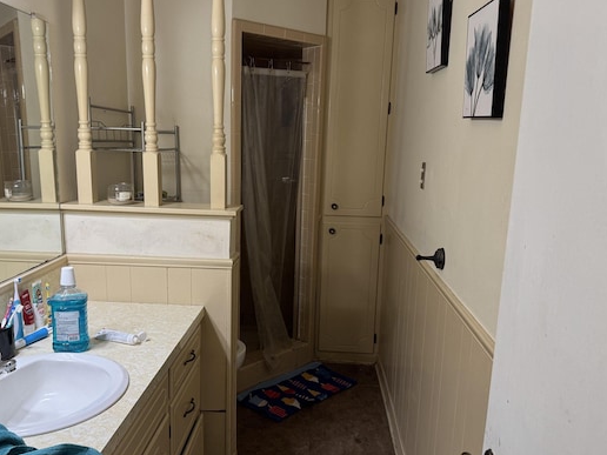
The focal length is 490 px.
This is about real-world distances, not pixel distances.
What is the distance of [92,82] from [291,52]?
52.7 inches

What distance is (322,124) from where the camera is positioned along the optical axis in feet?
10.1

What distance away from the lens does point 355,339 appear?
3326 millimetres

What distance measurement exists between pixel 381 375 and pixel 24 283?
221 cm

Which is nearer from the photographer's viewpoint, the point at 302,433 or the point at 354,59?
the point at 302,433

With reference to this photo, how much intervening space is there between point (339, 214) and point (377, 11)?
1.25 m

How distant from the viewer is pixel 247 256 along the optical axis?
302cm

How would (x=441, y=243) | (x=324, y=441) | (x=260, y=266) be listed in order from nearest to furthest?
1. (x=441, y=243)
2. (x=324, y=441)
3. (x=260, y=266)

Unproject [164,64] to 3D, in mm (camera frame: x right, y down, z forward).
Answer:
(-733, -857, 2566)

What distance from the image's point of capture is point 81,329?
1.38m

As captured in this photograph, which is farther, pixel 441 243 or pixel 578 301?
pixel 441 243

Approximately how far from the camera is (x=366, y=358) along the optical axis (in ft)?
11.0

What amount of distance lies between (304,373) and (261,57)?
206cm

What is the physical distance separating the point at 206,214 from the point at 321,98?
148 cm

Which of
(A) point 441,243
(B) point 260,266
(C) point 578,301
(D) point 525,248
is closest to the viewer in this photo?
(C) point 578,301

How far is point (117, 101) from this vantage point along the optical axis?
8.10 ft

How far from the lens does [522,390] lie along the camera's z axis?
708 mm

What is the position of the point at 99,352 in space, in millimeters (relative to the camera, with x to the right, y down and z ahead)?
(-594, 363, 1392)

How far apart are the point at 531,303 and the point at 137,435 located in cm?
98

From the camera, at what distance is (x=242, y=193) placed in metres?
2.93

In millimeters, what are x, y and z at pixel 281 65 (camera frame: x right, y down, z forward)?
(-138, -1007, 3078)

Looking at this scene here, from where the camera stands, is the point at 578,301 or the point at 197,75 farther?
the point at 197,75

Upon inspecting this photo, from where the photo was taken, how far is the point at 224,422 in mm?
2030
